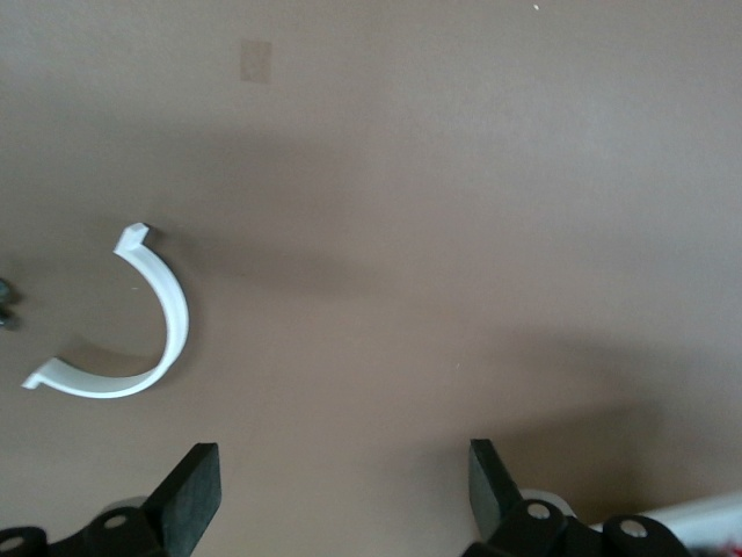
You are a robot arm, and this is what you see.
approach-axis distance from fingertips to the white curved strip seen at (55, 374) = 10 in
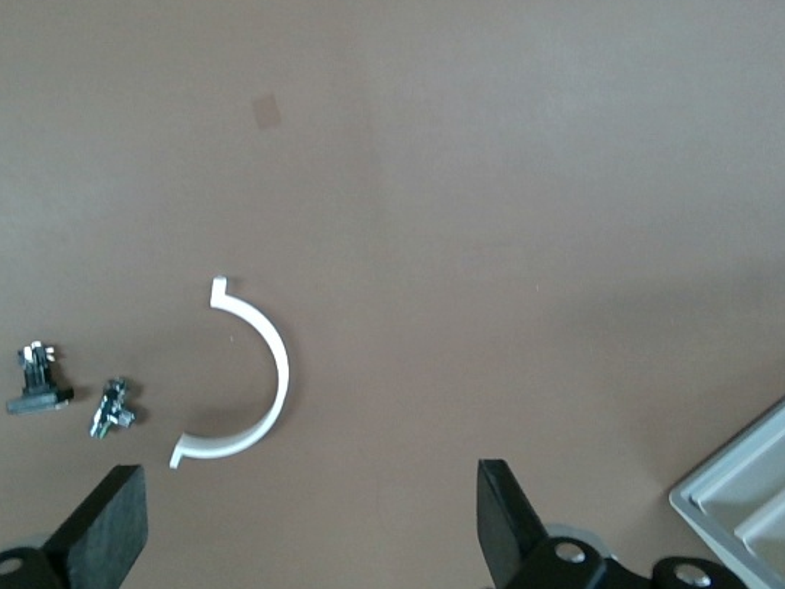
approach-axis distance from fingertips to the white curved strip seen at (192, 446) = 15 in
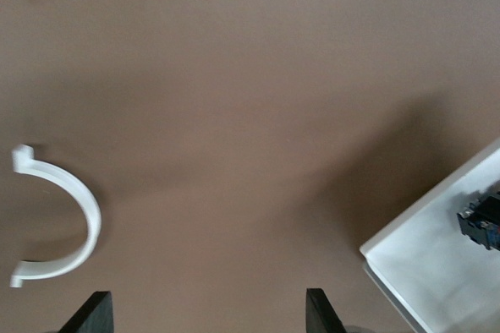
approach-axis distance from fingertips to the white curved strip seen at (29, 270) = 10 in
